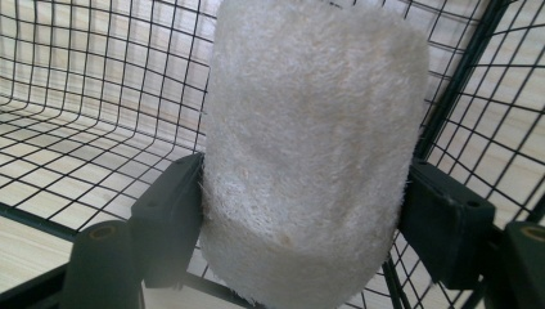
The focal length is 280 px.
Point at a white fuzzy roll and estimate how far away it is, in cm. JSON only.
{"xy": [319, 77], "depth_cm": 5.9}
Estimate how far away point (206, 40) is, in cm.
15.2
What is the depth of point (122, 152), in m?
0.18
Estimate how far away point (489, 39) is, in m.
0.13
